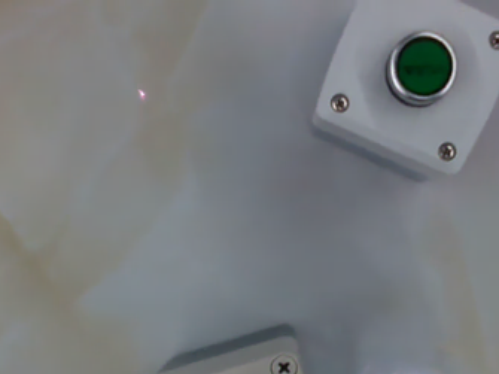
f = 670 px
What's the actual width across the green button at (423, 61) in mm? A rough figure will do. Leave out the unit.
24
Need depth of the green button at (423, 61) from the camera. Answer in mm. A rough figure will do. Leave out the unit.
286
